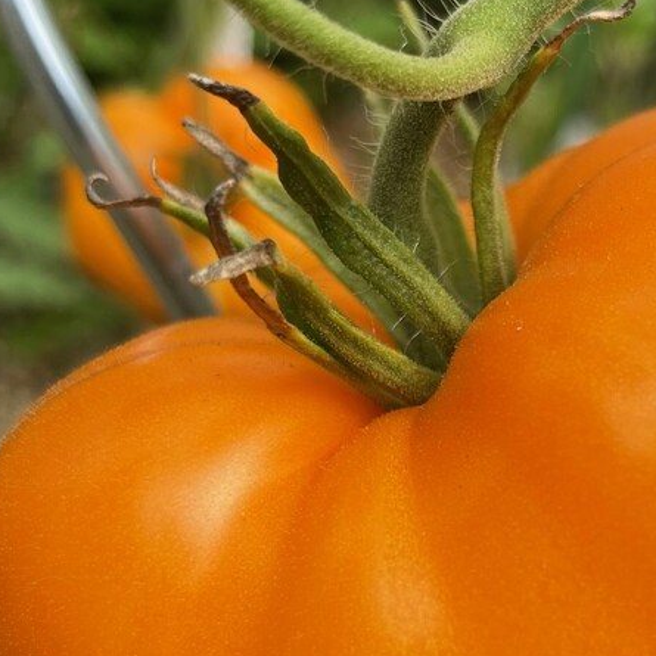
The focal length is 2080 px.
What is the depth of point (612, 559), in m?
0.17
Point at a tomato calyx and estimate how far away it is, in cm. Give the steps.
Position in the image: (354, 241)
Opposite edges: (86, 195), (512, 248)
Size in the image = sqrt((512 - 86)**2 + (248 - 195)**2) = 429 px
Physical size ~ 4.0 cm
Distance from the camera = focal length * physical size / size in the image = 2080 * 4.0 / 429 = 19.4 cm
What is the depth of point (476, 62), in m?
0.17
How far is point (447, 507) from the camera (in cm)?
18.3
